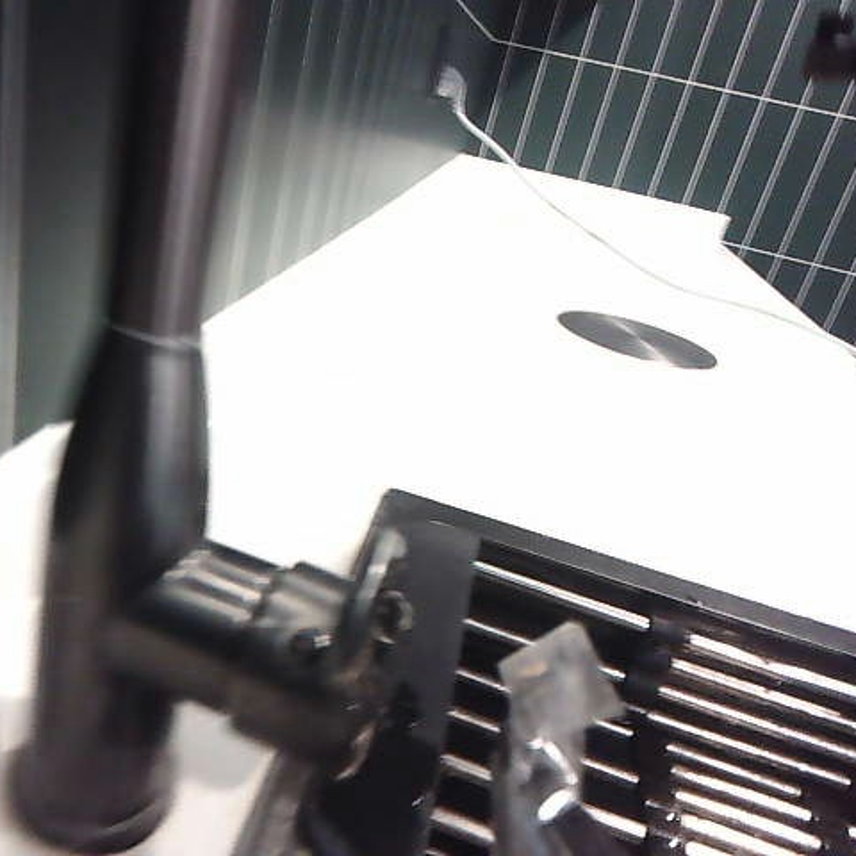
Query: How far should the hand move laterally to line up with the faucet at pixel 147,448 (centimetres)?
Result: 2.7 centimeters to the left
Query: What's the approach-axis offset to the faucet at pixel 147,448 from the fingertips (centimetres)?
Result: 8.5 centimeters
